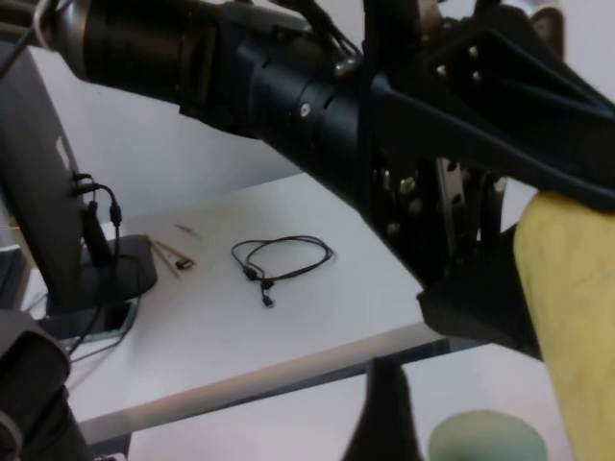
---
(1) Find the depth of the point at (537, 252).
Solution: 15.4 centimetres
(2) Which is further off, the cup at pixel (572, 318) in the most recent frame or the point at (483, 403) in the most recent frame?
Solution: The point at (483, 403) in the most recent frame
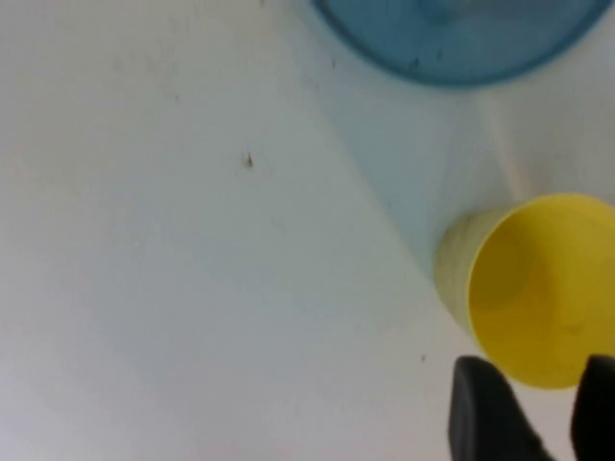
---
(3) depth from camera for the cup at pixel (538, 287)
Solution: 31.6 centimetres
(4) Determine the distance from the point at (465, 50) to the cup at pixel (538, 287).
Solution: 13.2 centimetres
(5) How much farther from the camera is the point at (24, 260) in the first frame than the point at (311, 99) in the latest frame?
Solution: 73.4 centimetres
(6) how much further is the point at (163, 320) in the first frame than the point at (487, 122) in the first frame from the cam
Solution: 63.7 centimetres
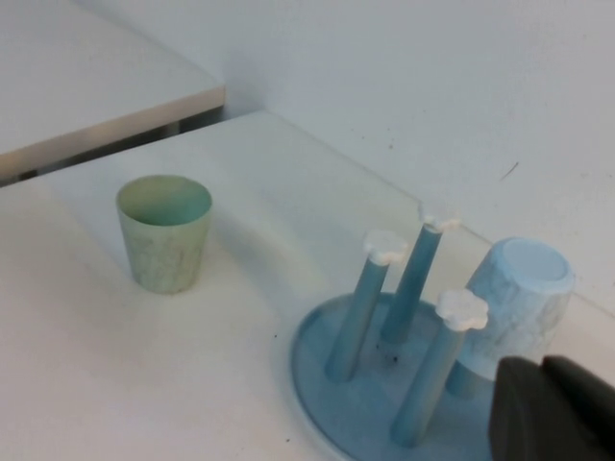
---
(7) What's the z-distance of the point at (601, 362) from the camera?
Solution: 54.4 centimetres
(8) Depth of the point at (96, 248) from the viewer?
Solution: 54.7 centimetres
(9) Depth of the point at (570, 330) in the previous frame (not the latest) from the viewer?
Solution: 28.0 centimetres
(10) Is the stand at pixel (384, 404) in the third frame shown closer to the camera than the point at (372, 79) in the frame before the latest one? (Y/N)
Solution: N
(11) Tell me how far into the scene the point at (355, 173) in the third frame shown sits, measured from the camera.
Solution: 73.9 centimetres
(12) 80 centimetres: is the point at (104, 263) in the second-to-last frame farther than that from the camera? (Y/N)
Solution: N
